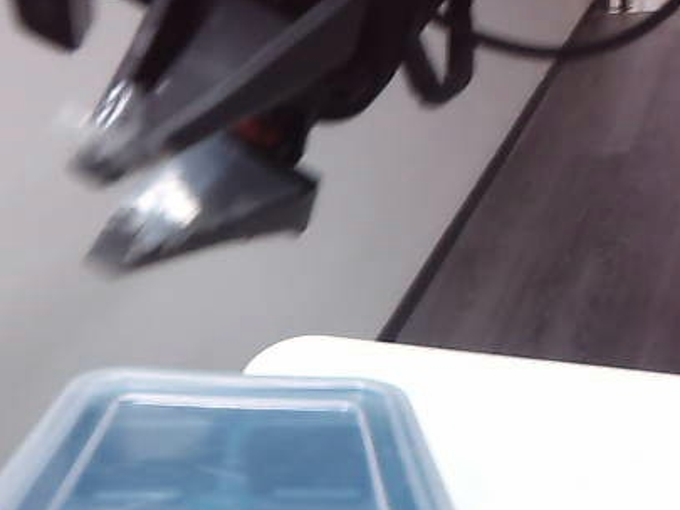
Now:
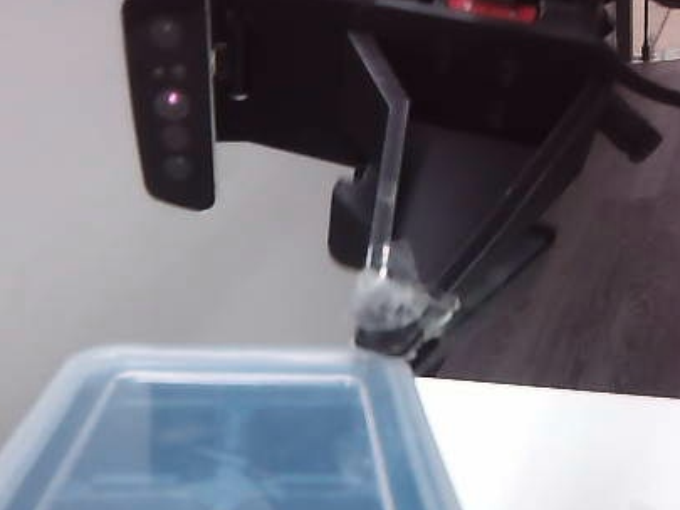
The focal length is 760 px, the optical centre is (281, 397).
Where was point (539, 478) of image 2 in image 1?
[482, 447]
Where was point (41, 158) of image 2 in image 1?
out of view
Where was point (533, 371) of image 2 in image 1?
[497, 329]
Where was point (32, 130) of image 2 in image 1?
out of view
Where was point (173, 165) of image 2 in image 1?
moved
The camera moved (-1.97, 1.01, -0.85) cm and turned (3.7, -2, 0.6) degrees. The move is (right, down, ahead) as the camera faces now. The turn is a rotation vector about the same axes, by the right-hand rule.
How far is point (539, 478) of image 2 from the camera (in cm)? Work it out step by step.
In image 1: (482, 447)
Lens distortion: small
Corrected for the turn = (482, 447) rotated by (-3.7, 2, -0.6) degrees = (513, 495)
Shift in x = 513 − 539 = -26 px
Pixels from centre = 513 − 281 = 232 px
Depth = (focal length × move right − pixels from centre × move ahead) ÷ shift = (760 × (-1.97) − 232 × (-0.85)) ÷ (-26) = (-1497.2 − (-197.2)) ÷ (-26) = -1300 ÷ (-26) = 50.0 cm
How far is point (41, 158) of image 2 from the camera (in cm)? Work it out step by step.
In image 1: out of view, so can't triangulate
Depth ≈ 80.7 cm
